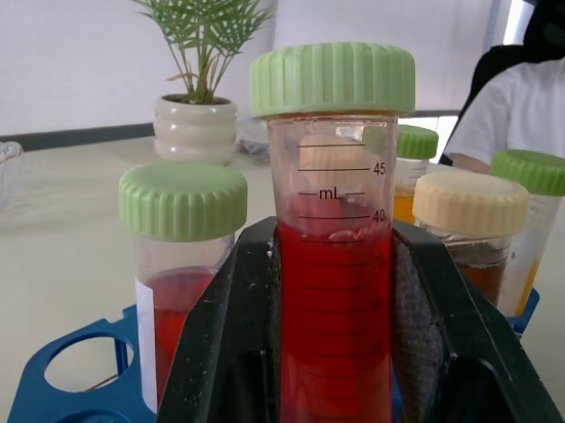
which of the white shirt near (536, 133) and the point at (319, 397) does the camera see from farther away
I'd go with the white shirt near (536, 133).
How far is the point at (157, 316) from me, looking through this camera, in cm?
Roughly 11.8cm from the viewpoint.
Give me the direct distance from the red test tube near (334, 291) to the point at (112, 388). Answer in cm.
Straight line: 9.6cm.
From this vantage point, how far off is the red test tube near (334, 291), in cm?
Approximately 8.1cm.
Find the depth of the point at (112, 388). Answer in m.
Roughly 0.135m from the viewpoint.
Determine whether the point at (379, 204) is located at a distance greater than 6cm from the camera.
yes
